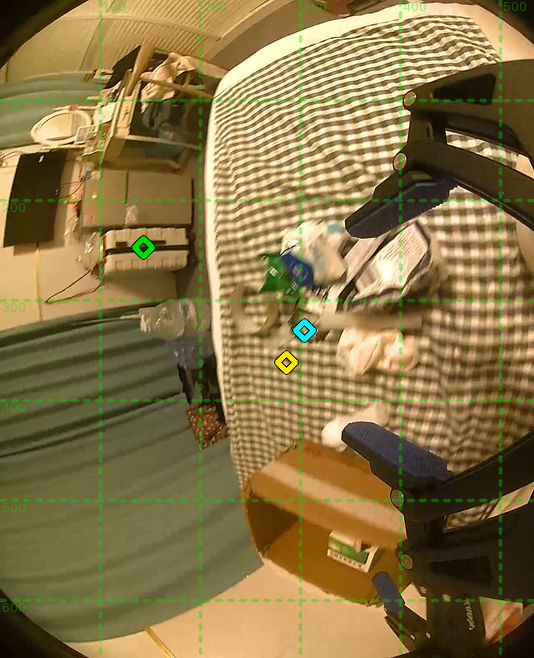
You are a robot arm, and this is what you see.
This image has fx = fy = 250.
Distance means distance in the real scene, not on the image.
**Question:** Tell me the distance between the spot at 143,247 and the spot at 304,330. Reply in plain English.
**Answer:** approx 55.1 in

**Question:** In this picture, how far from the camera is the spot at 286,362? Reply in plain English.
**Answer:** Roughly 16.0 in.

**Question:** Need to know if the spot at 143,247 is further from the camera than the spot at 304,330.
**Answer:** yes

